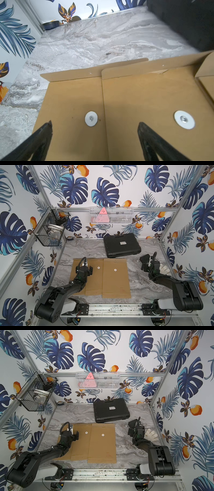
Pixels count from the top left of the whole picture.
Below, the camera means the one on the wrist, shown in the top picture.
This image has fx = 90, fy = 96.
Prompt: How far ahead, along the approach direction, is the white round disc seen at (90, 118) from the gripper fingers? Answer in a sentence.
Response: The remaining forward travel before the fingers are even with the white round disc seen at (90, 118) is 0.053 m.

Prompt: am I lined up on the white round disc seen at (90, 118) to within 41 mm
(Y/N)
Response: N

